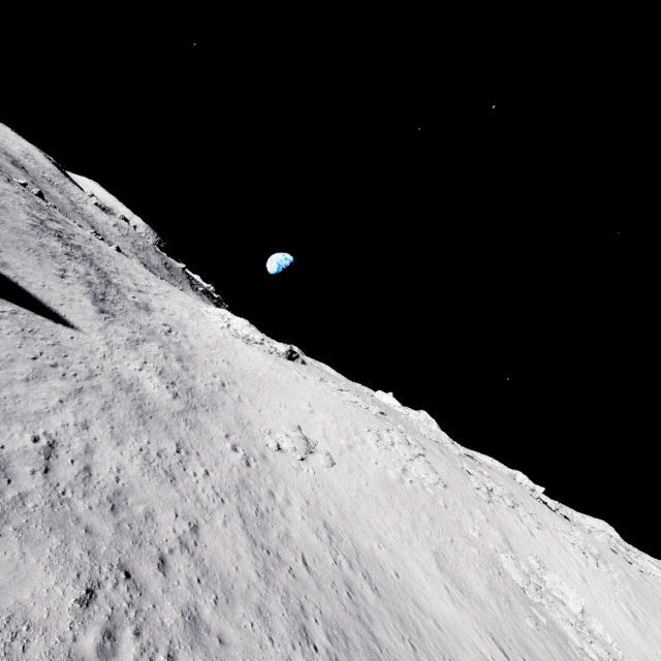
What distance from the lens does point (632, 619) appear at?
26625 mm

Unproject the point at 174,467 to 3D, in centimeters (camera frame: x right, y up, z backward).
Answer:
(-612, -535, -1292)

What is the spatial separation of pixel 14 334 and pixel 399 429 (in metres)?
30.9

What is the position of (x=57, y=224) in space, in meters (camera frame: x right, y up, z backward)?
(-29.99, 11.62, -36.28)

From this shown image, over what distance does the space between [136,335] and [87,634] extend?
774 inches

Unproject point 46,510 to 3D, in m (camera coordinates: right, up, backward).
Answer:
(-6.80, -4.32, -7.93)

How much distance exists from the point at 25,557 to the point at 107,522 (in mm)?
2161

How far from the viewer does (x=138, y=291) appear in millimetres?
33562

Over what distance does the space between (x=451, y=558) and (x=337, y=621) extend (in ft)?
40.9

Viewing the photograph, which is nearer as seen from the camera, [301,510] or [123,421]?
[123,421]

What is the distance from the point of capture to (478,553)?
870 inches

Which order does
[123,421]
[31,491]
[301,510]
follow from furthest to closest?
[301,510], [123,421], [31,491]

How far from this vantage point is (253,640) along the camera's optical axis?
27.2 feet

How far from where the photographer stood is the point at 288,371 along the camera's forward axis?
123 ft

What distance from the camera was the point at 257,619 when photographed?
8969mm

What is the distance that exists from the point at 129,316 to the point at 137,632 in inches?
889

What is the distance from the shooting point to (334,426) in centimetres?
2873

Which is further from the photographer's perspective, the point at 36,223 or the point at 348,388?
the point at 348,388

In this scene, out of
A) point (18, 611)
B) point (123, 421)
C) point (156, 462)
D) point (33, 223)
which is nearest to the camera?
point (18, 611)

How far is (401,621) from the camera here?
12.9 metres

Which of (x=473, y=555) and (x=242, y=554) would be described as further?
(x=473, y=555)

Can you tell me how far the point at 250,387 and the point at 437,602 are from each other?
1840cm

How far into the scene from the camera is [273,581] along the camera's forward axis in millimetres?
10617
